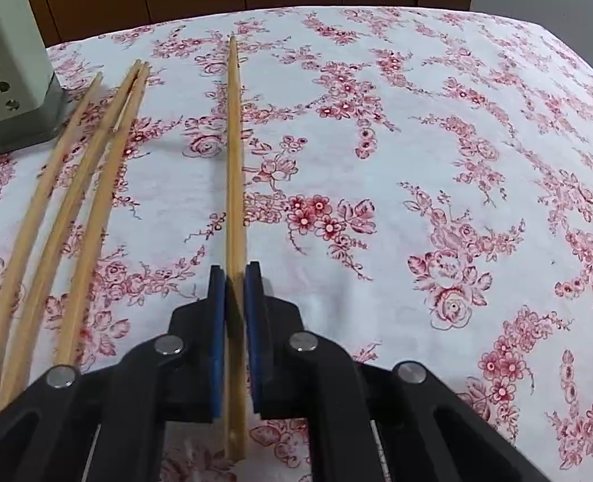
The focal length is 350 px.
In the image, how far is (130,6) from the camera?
96.9 cm

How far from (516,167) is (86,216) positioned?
23.8cm

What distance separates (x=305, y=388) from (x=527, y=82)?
31.5cm

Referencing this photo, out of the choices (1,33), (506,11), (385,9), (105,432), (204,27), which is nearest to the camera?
(105,432)

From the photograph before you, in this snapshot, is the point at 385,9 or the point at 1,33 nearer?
the point at 1,33

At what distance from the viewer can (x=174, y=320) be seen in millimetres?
94

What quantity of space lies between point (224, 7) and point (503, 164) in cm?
130.8

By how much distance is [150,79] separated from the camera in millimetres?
205

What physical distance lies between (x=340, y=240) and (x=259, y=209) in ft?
0.125

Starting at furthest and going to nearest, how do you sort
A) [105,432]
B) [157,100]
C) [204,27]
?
[204,27] → [157,100] → [105,432]

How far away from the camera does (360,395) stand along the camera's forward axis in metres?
0.070

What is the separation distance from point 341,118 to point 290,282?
106 millimetres

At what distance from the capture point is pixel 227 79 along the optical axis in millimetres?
204

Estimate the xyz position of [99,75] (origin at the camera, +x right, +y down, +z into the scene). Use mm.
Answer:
(-140, -118, 203)

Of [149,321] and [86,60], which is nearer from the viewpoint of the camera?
[149,321]

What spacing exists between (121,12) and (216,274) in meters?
1.349

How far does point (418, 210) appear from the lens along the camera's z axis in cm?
15.7

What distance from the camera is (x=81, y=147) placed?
168 millimetres

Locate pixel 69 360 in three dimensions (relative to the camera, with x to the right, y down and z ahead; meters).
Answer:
(-0.082, 0.049, 0.107)

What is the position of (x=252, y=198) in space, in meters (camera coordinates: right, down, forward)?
(-0.020, -0.019, 0.156)

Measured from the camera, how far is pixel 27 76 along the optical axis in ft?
0.446

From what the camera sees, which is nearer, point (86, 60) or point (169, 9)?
point (86, 60)

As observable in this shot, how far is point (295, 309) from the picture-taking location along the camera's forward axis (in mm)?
102
